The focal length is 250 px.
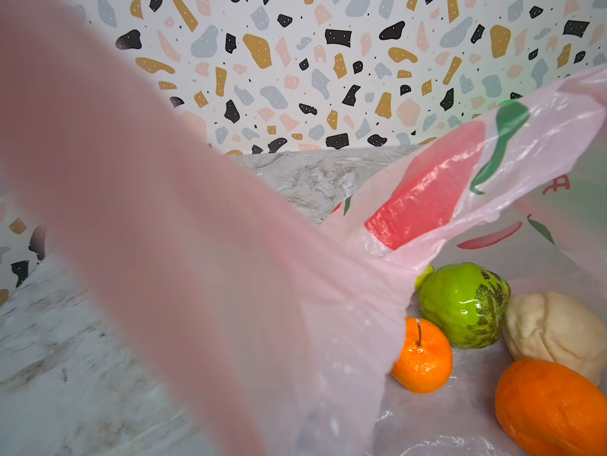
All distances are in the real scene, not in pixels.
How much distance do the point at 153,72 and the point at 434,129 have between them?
63.5 cm

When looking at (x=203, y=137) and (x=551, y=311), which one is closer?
(x=551, y=311)

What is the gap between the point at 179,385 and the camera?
24.5 cm

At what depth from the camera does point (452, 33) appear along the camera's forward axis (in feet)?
1.70

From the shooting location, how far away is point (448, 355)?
214 mm

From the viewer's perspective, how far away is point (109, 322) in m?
0.30

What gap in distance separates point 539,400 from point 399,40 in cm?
58.8

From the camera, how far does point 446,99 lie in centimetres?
59.2

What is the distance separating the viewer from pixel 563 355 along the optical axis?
19.7 centimetres

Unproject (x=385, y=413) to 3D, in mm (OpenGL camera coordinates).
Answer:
(73, -154, -216)

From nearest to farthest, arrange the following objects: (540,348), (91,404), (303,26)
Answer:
(540,348) → (91,404) → (303,26)

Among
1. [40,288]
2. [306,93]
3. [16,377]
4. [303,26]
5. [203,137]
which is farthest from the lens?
[203,137]

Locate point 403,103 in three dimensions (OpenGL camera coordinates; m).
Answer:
(0.234, 0.269, -0.594)

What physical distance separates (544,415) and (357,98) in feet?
1.89

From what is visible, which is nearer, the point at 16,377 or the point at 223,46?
the point at 16,377

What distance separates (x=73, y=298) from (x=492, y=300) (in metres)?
0.47

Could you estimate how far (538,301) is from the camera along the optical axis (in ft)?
0.73

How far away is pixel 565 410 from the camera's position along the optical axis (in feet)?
0.52

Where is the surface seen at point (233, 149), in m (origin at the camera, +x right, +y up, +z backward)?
(-0.168, 0.176, -0.632)

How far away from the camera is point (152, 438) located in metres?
0.22

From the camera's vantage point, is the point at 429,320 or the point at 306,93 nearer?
the point at 429,320

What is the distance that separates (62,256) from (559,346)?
1.968ft

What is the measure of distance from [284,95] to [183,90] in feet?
0.68
